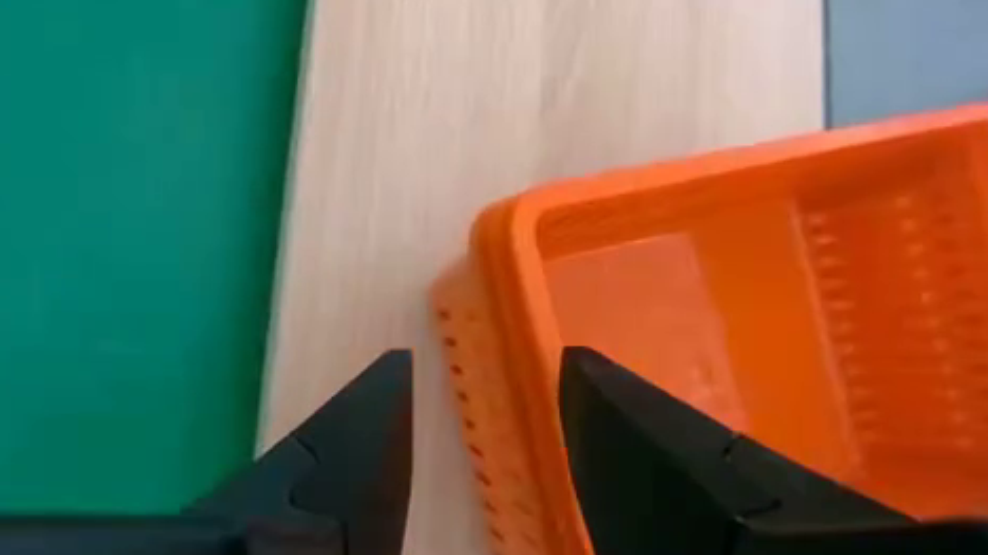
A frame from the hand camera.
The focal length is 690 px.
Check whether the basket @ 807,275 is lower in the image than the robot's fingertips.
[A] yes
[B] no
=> B
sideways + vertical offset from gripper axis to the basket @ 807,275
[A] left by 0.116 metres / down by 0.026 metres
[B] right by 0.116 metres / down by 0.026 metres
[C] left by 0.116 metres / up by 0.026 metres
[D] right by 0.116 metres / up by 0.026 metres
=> B
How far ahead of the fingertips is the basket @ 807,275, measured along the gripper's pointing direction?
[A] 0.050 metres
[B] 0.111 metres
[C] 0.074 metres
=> B
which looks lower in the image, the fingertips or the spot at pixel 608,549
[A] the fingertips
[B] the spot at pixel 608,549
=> B
